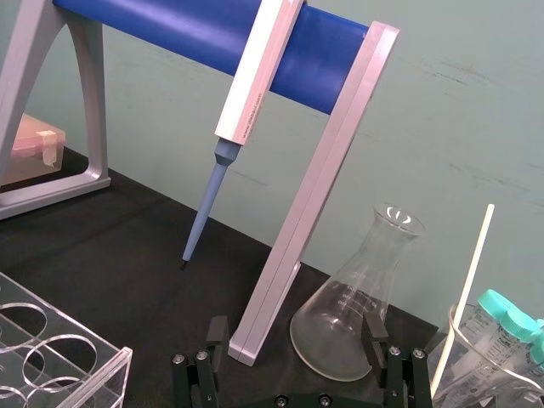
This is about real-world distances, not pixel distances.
the point at (163,237) distance from the point at (215,44) - 228 mm
excess range of the point at (195,182) relative to the point at (163,237) - 386 mm
the point at (215,44) distance from lens - 260 mm
measured distance the point at (110,195) to the point at (492,72) - 585 mm
depth at the point at (51,30) - 292 mm
